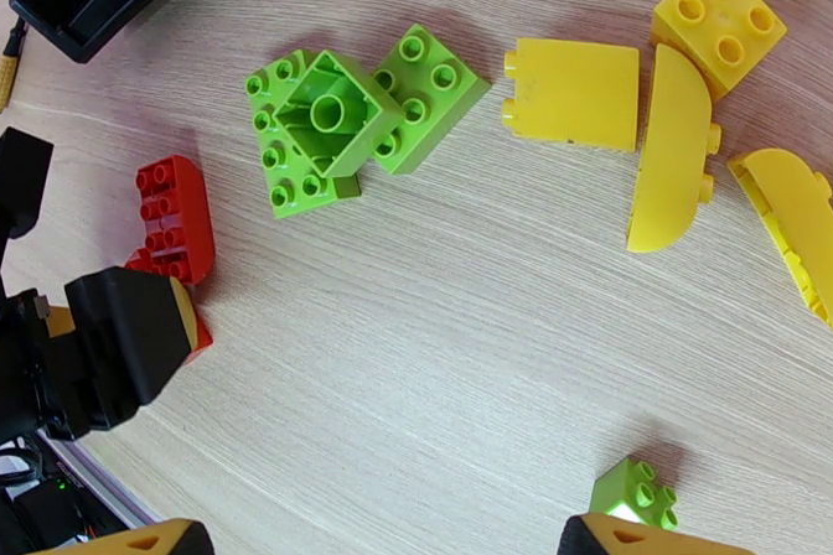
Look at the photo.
Would going 10 cm forward leave the gripper's fingertips short of the small green brick at (635, 493)? Write 1 for yes and 0 for no.
0
As pictured, are the gripper fingers to the left or the right of the small green brick at (635, 493)?
left
